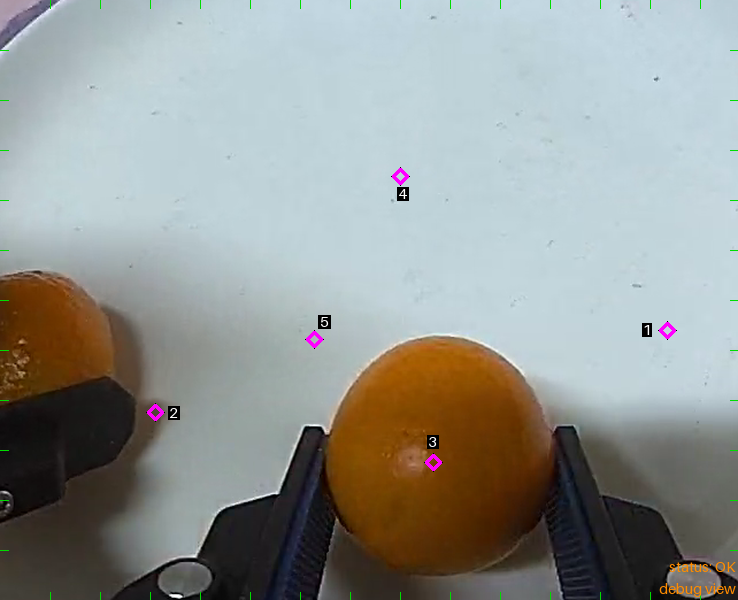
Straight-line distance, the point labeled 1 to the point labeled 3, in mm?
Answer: 70 mm.
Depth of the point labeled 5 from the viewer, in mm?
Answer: 157 mm.
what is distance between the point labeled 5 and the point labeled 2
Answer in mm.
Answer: 40 mm.
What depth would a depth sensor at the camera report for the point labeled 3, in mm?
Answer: 98 mm.
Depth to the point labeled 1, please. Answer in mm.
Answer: 140 mm.
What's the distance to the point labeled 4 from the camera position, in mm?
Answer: 177 mm.
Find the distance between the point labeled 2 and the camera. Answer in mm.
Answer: 155 mm.
